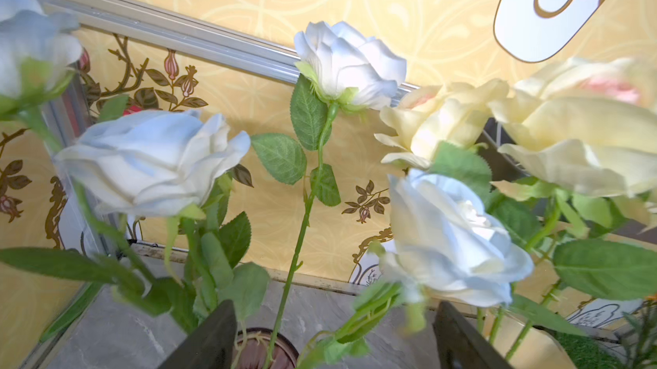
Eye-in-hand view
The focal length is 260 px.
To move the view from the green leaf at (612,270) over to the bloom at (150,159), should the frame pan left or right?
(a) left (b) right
a
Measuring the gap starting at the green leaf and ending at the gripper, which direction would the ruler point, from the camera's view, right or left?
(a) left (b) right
a
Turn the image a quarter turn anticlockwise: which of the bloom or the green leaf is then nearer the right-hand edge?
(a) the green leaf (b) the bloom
a
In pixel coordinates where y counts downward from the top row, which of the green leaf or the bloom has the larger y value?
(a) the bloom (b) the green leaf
b
